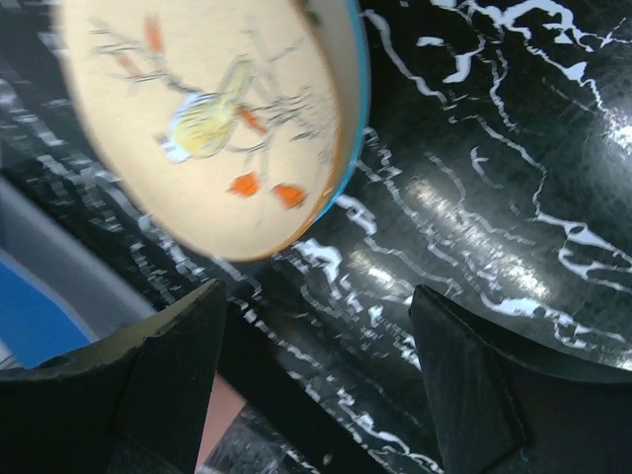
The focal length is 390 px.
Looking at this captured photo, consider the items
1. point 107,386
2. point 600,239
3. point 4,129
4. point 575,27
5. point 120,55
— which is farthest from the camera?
point 4,129

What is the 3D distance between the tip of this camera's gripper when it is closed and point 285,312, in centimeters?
21.3

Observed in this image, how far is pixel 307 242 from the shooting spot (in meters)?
0.299

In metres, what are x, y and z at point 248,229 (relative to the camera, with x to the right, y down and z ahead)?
(-0.047, -0.008, 0.255)

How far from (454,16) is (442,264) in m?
0.144

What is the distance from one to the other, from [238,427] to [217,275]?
6.16 inches

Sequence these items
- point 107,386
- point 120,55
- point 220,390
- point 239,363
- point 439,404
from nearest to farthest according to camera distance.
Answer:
point 107,386, point 439,404, point 120,55, point 239,363, point 220,390

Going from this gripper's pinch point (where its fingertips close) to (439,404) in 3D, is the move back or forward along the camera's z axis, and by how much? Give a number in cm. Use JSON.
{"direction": "back", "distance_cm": 3.6}

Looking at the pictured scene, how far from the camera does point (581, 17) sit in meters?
0.163

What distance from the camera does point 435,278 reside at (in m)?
0.265

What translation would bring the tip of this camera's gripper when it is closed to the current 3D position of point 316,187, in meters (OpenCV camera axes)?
(0.000, -0.048, 0.056)

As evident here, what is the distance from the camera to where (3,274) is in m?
0.432

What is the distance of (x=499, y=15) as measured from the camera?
0.573ft

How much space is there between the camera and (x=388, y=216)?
25.5 cm

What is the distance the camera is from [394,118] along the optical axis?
0.722 feet

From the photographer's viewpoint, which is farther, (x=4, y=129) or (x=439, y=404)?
(x=4, y=129)

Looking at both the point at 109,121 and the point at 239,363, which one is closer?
the point at 109,121

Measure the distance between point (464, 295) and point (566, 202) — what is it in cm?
8.8

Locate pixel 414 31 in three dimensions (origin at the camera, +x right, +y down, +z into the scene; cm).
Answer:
(4.7, -10.6, 19.3)

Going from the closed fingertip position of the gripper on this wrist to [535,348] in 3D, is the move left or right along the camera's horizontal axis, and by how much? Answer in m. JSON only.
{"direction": "right", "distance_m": 0.049}

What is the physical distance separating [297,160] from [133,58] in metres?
0.129

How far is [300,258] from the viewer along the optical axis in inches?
12.22

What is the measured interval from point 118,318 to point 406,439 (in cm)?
33.6

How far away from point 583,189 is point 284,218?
6.28 inches

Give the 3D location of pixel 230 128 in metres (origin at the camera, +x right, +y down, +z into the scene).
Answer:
(-0.053, -0.066, 0.228)

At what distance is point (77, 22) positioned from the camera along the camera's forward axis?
235 millimetres
